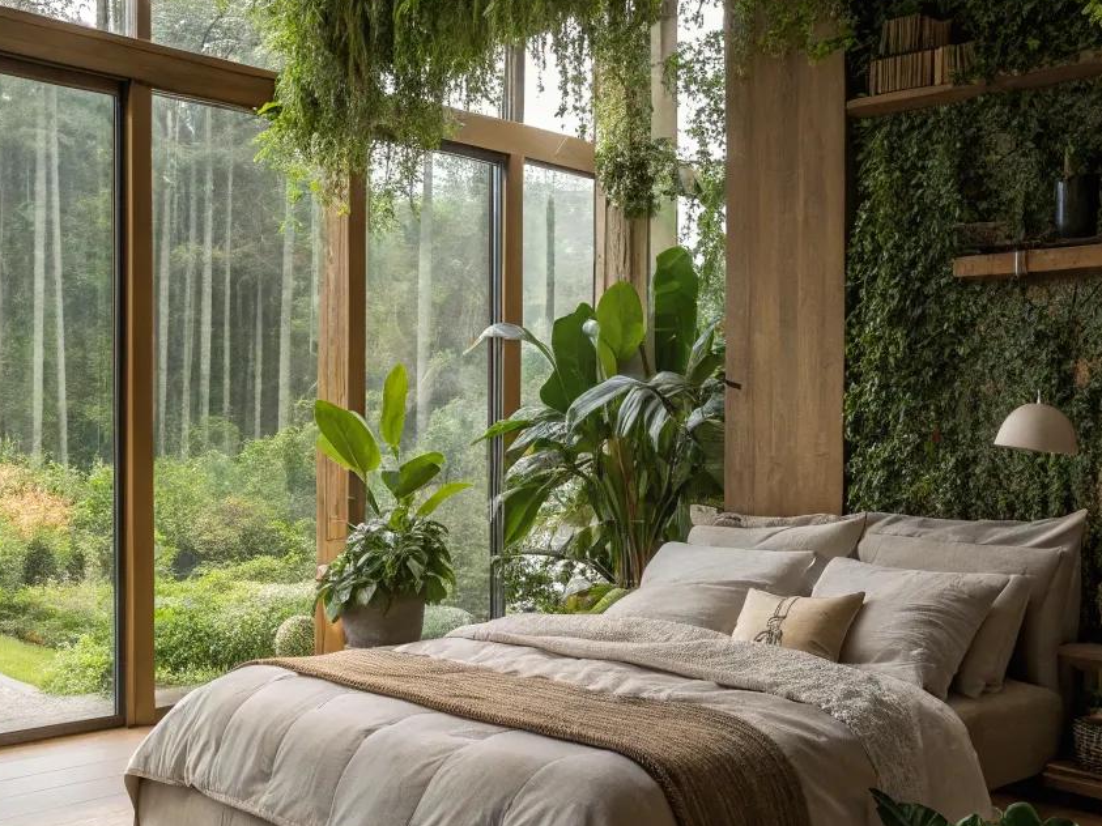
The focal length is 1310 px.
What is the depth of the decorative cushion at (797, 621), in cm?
377.9
